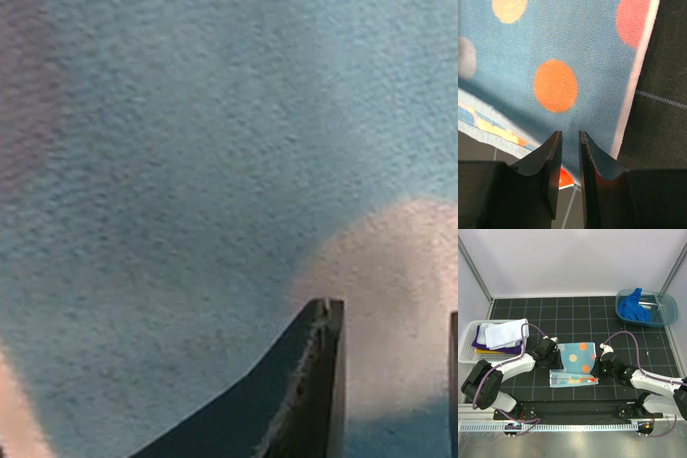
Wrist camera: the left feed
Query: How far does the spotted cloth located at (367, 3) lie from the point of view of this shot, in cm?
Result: 13.3 cm
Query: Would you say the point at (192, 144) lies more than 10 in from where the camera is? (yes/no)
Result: no
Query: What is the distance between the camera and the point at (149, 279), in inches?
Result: 5.7 in
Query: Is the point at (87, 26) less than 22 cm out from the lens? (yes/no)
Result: yes
